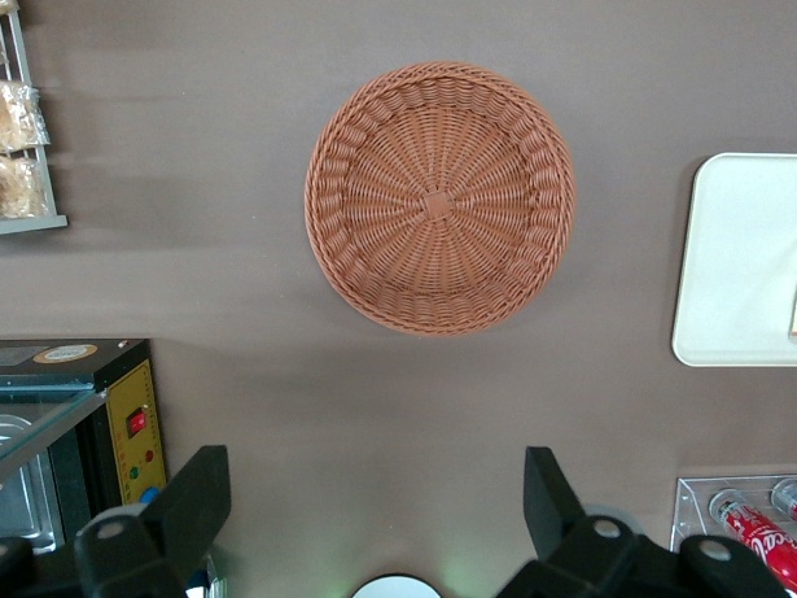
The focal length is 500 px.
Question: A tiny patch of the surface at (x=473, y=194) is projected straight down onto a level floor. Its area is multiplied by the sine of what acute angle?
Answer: 88 degrees

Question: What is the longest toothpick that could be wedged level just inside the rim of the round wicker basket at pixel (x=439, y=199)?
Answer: 274 millimeters

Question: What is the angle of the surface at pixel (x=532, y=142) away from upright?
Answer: 28 degrees

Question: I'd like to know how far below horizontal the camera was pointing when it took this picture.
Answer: 76 degrees

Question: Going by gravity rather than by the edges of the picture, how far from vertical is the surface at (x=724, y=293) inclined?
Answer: 90 degrees

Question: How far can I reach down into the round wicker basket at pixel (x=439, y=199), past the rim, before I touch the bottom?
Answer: 44 millimeters

